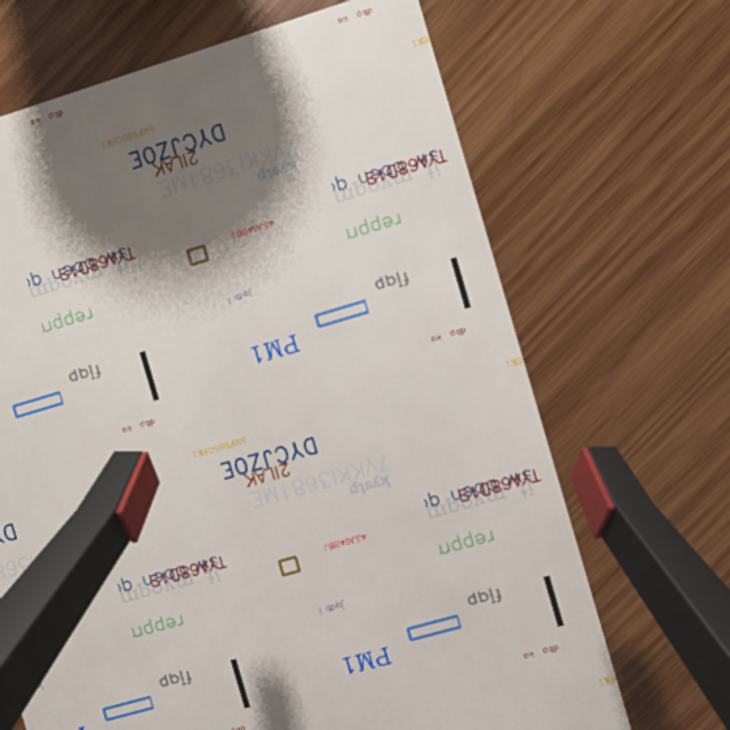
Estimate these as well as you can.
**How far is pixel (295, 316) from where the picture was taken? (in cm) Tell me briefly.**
Its depth is about 18.1cm.

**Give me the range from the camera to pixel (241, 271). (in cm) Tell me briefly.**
Its depth is about 18.2cm.

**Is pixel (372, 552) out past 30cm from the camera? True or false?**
false

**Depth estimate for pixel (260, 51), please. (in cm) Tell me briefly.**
It's about 18.0cm away.

